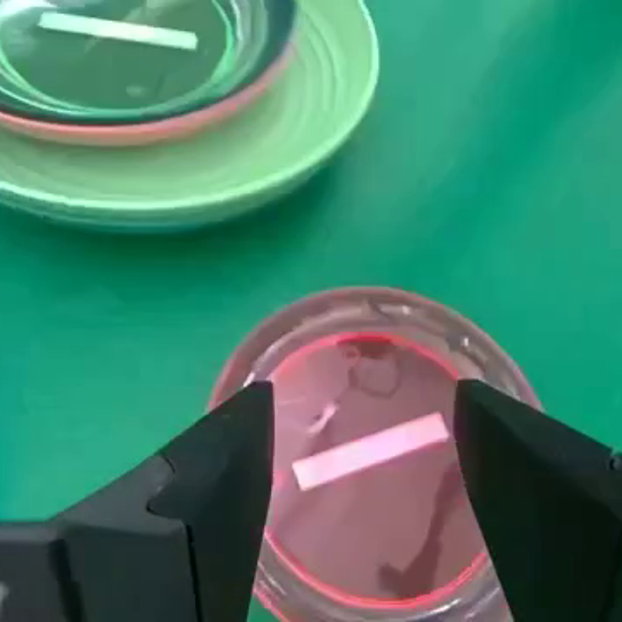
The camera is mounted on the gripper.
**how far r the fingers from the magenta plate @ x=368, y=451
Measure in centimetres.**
14.3

